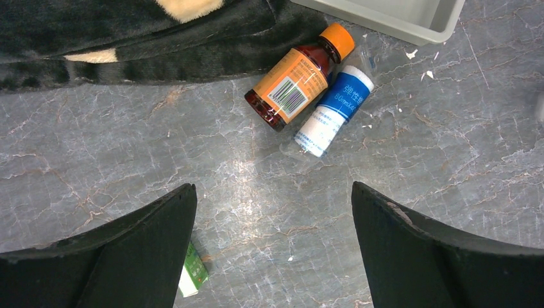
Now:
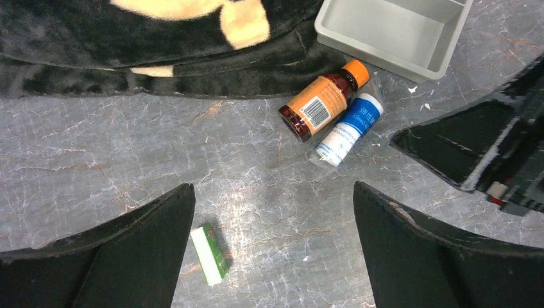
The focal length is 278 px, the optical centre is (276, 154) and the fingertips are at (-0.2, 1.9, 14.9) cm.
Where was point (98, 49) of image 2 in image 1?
[2, 40]
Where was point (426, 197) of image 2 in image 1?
[426, 184]
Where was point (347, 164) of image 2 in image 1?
[333, 152]
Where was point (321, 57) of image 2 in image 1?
[295, 21]
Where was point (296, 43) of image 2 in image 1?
[262, 6]
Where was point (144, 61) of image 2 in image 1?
[69, 49]
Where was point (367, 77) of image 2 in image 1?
[353, 45]
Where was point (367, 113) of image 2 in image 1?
[353, 93]
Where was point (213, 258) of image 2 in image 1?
[186, 269]
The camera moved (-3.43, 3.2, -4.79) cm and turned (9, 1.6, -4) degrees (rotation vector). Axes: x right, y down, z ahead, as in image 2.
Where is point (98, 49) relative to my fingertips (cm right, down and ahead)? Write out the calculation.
In image 1: (2, 40)
Lens distortion: small
Corrected for the turn = (2, 40) rotated by (-9, -1.6, 4) degrees = (9, 68)
Parallax in x = 9 - 98 = -89 px
Pixels from centre = 9 - 276 = -267 px
Depth = (focal length * move right - pixels from centre * move ahead) / parallax = (278 * (-3.43) - (-267) * (-4.79)) / (-89) = (-953.54 - 1278.93) / (-89) = -2232.47 / (-89) = 25.1 cm
Right of the camera ~ -16.3 cm
Down from the camera ~ -9.6 cm
Offset = (right, down, depth) - fingertips = (-16.3, -9.6, 25.1) - (-0.2, 1.9, 14.9) = (-16.1, -11.5, 10.2) cm
Is that point where the fingertips would close? no
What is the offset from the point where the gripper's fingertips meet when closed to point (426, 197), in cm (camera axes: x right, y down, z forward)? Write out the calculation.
In image 1: (426, 184)
Lens distortion: small
Corrected for the turn = (426, 184) rotated by (-9, -1.6, 4) degrees = (417, 239)
Parallax in y = 239 - 197 = 42 px
Pixels from centre = 239 - 154 = 85 px
Depth = (focal length * move down - pixels from centre * move ahead) / parallax = (278 * 3.2 - 85 * (-4.79)) / 42 = (889.6 - (-407.15)) / 42 = 1296.75 / 42 = 30.9 cm
Right of the camera ~ 16.8 cm
Down from the camera ~ 4.8 cm
Offset = (right, down, depth) - fingertips = (16.8, 4.8, 30.9) - (-0.2, 1.9, 14.9) = (17.0, 2.9, 16.0) cm
Is that point where the fingertips would close? no
